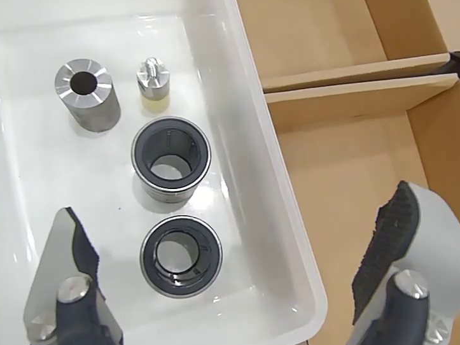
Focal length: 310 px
For the grey metal cylinder at x=83, y=83 to get to the black bearing at x=168, y=284, it must be dragged across the image to the right.
Along the image's vertical axis, the black bearing at x=168, y=284 is displaced from the grey metal cylinder at x=83, y=83 in this direction: down.
